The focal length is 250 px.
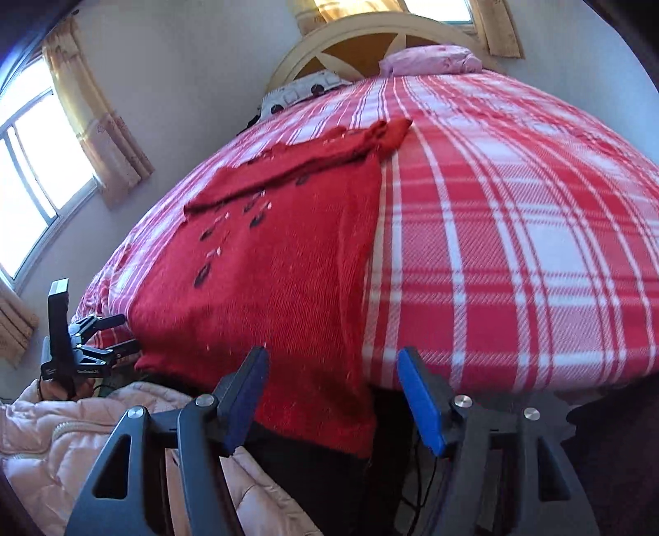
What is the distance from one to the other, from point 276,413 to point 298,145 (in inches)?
18.59

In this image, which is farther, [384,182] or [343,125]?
[343,125]

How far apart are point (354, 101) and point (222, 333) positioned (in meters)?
0.854

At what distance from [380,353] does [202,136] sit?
233.5 cm

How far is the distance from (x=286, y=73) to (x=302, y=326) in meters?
2.091

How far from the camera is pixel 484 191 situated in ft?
0.586

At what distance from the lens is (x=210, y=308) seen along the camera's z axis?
0.707 feet

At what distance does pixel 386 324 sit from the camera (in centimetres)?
15.5

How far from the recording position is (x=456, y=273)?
15.1cm

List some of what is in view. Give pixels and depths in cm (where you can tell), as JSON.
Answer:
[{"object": "curtained window", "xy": [37, 164]}, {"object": "curved wooden headboard", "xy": [363, 29]}, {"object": "sweater", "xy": [255, 297], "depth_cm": 19.9}, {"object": "bed", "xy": [514, 247], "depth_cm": 14.1}]

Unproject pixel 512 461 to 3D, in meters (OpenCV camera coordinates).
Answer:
(0.055, 0.054, 0.047)

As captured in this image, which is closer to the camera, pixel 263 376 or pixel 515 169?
pixel 263 376

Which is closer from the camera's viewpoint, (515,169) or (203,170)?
(515,169)

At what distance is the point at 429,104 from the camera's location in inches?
17.58

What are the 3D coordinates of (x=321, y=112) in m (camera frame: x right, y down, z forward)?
(-0.036, -0.586, 0.722)

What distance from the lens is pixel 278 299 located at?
189 mm

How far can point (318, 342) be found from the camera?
16.0cm

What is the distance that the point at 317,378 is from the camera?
15.8cm
